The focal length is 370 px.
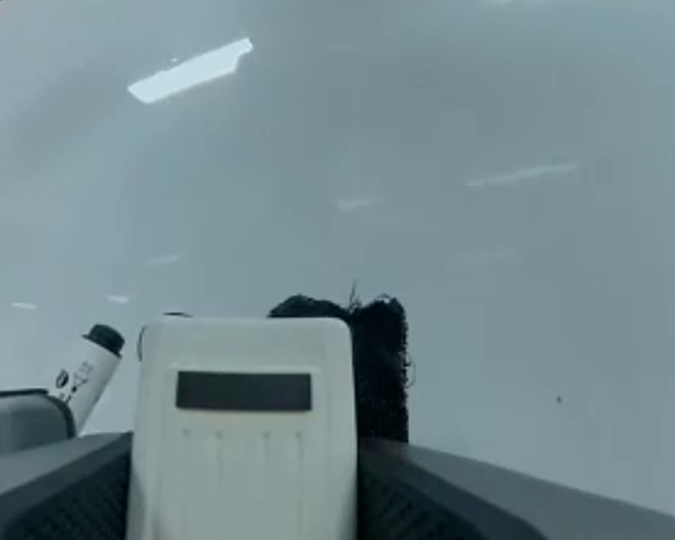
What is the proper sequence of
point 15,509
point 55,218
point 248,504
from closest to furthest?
point 15,509
point 248,504
point 55,218

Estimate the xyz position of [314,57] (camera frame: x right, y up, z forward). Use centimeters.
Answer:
(-0.9, 12.3, 19.8)

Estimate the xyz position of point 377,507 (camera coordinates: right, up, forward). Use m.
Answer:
(0.011, -0.051, 0.075)

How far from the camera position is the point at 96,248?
190mm

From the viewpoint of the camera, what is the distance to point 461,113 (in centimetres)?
17.5

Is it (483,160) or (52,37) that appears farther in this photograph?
(52,37)

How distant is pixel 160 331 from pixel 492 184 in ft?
0.49

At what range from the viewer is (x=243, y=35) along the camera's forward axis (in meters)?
0.21

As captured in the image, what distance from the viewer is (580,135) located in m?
0.16

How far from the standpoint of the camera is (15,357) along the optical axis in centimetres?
18.0

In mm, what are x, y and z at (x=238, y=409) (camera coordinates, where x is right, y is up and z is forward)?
(-21, -32, 78)

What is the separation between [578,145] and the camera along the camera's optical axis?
16.3 centimetres

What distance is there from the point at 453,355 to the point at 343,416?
8.1cm

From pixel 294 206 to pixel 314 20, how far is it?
0.422ft

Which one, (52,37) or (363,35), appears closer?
(363,35)

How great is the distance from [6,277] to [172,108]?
0.17 metres

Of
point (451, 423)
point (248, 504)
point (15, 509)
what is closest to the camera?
point (15, 509)

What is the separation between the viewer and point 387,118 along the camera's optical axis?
0.18 m

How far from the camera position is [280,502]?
72 mm

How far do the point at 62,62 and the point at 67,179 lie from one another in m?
0.15

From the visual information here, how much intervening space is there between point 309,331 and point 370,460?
0.109ft

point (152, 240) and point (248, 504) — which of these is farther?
point (152, 240)

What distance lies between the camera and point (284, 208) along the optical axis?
0.18 meters
